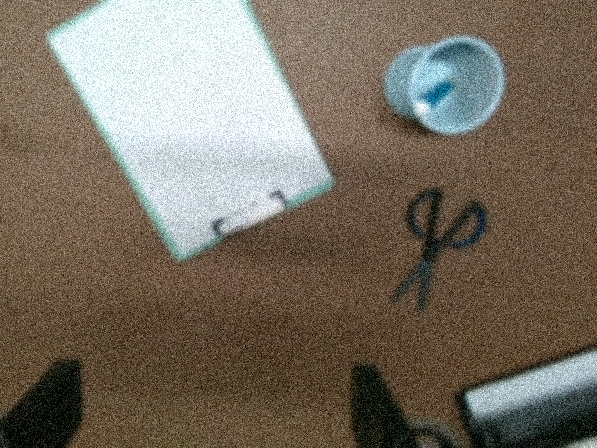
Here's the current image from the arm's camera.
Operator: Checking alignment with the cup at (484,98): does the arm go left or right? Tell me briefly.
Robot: Hmm, right.
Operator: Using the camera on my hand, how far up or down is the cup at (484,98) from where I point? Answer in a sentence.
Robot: I'd say 13.3cm up.
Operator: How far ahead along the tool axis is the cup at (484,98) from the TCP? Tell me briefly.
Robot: 30.9cm forward.
